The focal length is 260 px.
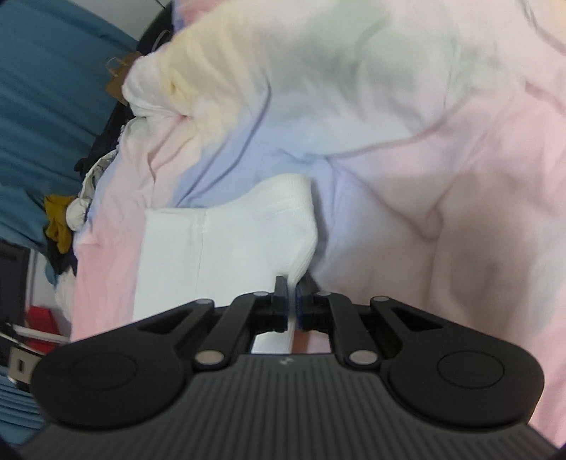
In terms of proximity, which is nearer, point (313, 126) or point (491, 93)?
point (491, 93)

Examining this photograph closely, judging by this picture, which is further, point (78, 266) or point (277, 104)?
point (78, 266)

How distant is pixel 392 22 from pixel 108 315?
51.5cm

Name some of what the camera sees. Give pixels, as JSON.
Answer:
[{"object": "white garment", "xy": [226, 255]}]

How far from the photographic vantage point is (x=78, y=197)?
886 mm

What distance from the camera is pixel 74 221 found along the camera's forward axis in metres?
0.848

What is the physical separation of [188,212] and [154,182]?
0.150m

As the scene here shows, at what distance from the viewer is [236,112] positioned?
0.910ft

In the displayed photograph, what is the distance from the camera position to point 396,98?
14.4 cm

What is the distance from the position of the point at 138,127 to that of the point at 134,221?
0.852ft

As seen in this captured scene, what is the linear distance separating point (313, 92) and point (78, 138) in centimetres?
168.7

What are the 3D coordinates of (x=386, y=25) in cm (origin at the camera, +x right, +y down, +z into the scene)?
(6.2, -12.4, 12.3)

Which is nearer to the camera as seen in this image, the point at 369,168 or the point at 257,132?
the point at 369,168

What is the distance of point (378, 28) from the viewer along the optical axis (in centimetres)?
12.5

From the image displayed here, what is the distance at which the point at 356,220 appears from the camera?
0.161m

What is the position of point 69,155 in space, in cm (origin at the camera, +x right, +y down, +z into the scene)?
(-132.0, -40.5, 113.9)

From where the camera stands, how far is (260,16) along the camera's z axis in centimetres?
15.5

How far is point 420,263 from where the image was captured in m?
0.130
